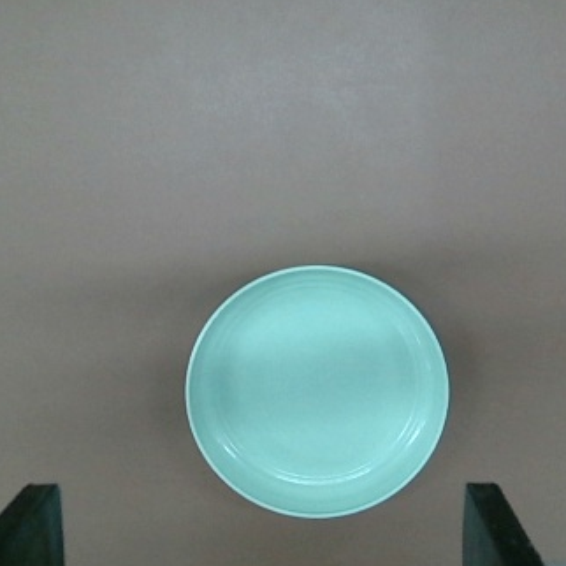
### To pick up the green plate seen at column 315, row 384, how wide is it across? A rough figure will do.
From the image, the width of the green plate seen at column 315, row 384 is estimated at 196 mm.

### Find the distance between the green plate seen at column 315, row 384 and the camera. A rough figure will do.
The distance from the camera to the green plate seen at column 315, row 384 comes out to 530 mm.

